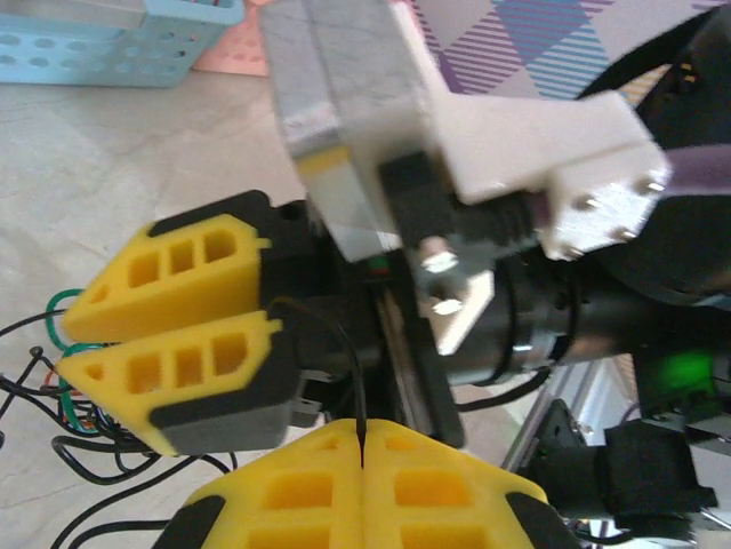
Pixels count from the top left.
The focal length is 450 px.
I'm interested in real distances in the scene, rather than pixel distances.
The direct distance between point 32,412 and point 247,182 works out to 19.1cm.
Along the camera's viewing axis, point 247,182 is 32.4cm out.
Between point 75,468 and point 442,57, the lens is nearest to point 75,468.
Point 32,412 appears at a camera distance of 20.2cm.
